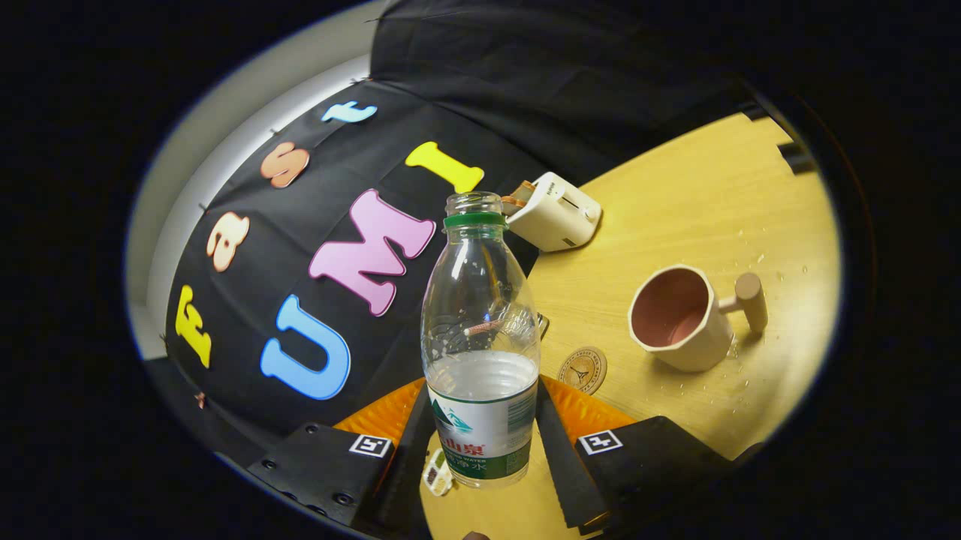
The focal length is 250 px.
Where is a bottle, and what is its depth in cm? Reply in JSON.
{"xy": [478, 316], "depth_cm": 10.0}
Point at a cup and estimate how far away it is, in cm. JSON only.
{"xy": [679, 325], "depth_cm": 19.8}
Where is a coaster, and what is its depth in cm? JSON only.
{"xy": [582, 372], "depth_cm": 31.3}
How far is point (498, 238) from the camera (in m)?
0.112
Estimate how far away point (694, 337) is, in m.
0.121
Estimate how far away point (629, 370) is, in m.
0.252
